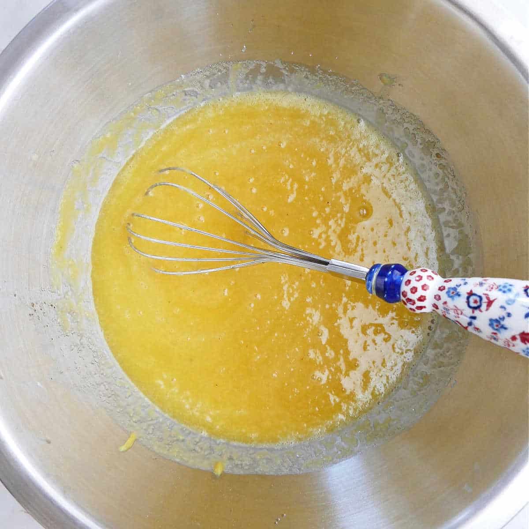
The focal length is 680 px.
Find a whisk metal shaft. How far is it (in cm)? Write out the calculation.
Location: (239, 247)
Endpoints: (133, 216), (366, 273)
Apparent size = √((366 − 133)² + (273 − 216)²) = 240 px
Real size ≈ 13.0 cm
Distance from the camera = focal length × real size / apparent size = 680 × 13.0 / 240 = 36.8 cm
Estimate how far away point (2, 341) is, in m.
0.35
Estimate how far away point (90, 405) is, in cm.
37.8
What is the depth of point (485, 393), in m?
0.35
